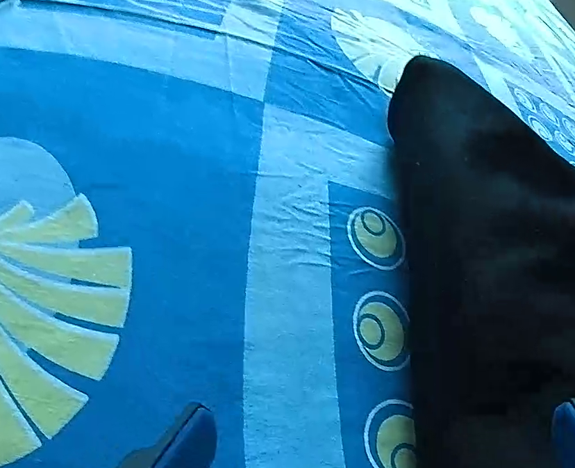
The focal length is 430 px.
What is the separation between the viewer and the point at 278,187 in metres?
0.198

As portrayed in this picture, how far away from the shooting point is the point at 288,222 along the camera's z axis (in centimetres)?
18.9

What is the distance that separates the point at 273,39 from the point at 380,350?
0.208 m

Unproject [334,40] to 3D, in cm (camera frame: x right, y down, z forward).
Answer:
(2.8, -14.5, 29.7)

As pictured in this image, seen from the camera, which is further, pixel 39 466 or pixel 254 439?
pixel 254 439

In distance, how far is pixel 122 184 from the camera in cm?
16.8

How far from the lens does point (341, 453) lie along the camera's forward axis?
5.51 inches

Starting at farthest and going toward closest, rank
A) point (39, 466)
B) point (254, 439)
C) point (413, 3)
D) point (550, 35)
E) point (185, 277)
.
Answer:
point (550, 35), point (413, 3), point (185, 277), point (254, 439), point (39, 466)

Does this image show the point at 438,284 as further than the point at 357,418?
Yes

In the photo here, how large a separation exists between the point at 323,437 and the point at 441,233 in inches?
4.03

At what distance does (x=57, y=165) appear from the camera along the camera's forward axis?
0.529 ft

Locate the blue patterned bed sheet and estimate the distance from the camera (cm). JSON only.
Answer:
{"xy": [108, 130], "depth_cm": 18.0}

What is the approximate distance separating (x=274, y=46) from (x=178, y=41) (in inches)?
2.54

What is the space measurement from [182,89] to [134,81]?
26 mm

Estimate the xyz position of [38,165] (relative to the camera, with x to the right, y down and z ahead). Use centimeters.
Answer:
(-10.7, -3.1, 15.8)

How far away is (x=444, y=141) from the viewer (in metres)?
0.210

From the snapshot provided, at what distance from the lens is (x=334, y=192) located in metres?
0.210

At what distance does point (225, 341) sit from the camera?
14.9 centimetres
